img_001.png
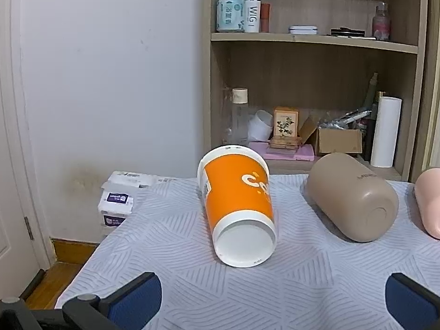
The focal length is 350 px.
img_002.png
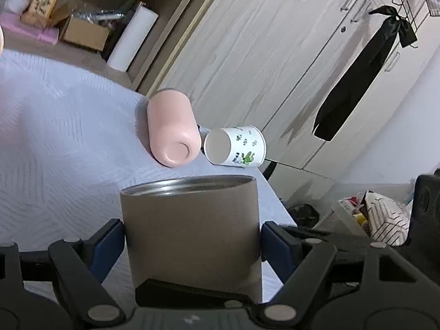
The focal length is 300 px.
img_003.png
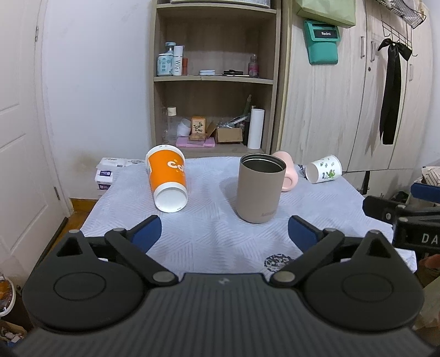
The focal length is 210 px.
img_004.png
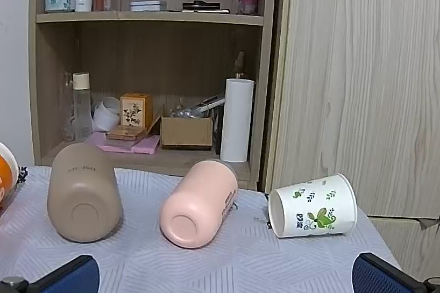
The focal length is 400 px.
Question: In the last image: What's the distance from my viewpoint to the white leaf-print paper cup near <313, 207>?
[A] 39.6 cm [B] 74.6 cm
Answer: A

